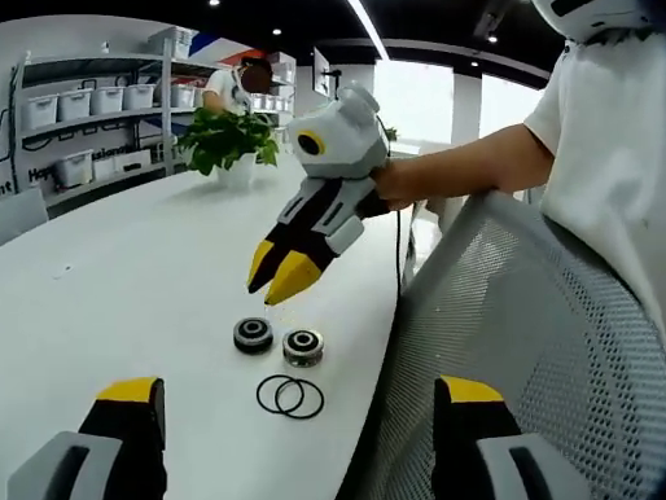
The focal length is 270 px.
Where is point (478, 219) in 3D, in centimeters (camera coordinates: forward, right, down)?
(29.6, 17.6, -3.7)

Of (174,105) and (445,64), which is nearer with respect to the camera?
(174,105)

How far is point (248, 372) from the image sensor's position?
243mm

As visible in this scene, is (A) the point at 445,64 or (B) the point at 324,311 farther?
(A) the point at 445,64

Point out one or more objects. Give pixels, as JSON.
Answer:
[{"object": "rings", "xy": [292, 395]}]

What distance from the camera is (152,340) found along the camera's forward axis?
0.26 meters

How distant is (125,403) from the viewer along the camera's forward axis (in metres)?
0.07

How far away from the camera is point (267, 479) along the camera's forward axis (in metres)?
0.15

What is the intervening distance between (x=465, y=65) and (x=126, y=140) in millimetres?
5976

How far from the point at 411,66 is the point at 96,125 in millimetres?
5430

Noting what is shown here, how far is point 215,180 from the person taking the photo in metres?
1.07

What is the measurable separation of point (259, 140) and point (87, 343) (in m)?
0.79

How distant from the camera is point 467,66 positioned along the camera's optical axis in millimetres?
4254

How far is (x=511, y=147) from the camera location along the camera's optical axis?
0.905ft

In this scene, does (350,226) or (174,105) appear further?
(174,105)

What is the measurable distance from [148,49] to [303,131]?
10.431ft

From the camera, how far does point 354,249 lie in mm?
509

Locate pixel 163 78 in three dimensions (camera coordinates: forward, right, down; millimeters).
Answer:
(1800, -1505, -1603)
